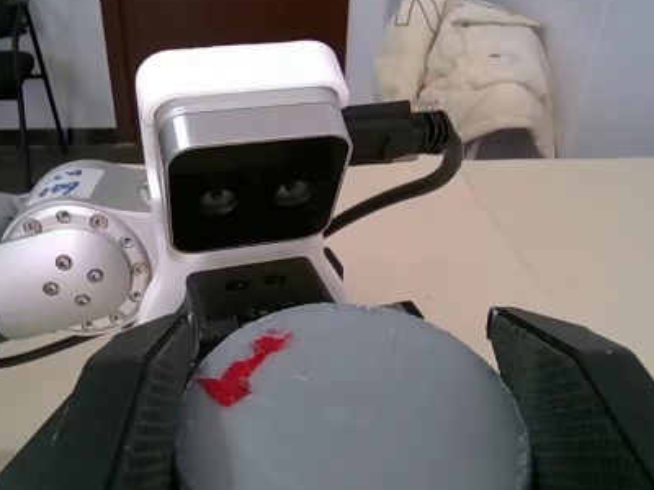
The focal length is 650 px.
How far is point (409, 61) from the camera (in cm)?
134.5
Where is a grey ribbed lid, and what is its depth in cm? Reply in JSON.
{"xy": [357, 489], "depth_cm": 7.8}
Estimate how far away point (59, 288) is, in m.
0.23
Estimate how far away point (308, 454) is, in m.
0.08
